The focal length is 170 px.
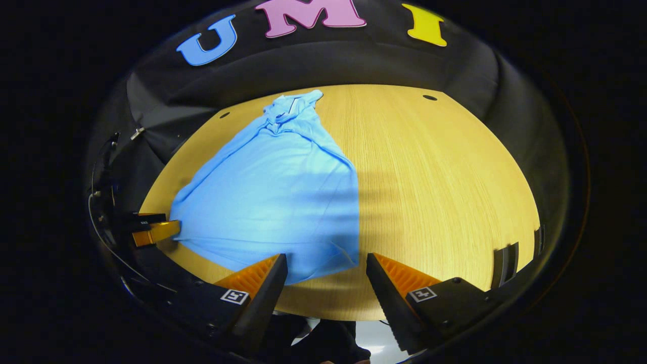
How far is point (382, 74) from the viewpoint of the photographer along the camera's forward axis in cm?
45.7

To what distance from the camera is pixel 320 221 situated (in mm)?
190

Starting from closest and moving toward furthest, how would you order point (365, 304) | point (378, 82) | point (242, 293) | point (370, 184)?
point (242, 293), point (365, 304), point (370, 184), point (378, 82)

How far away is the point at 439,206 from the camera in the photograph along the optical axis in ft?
0.57

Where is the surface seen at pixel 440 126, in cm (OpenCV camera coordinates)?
(27.1, -15.8, 28.3)

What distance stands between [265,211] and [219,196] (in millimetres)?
111

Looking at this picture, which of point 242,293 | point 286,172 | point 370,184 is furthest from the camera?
point 286,172

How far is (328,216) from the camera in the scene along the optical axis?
19.3 cm

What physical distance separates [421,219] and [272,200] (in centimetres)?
20.0

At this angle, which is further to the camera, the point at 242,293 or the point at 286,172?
the point at 286,172

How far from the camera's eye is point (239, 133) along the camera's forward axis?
36.1cm

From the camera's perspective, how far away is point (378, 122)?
1.033 feet

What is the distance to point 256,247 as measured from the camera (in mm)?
176

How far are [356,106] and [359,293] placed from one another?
0.45m

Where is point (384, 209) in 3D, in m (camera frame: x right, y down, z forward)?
(0.074, 0.032, 0.187)

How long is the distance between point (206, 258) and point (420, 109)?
0.59 metres

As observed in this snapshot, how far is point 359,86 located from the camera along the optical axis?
1.675 feet

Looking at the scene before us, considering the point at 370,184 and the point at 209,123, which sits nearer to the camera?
the point at 370,184

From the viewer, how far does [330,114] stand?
36.8cm

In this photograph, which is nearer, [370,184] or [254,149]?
[370,184]

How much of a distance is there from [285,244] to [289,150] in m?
0.19

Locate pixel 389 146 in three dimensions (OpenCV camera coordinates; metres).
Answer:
(0.114, -0.079, 0.260)

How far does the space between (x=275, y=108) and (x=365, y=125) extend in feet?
0.87
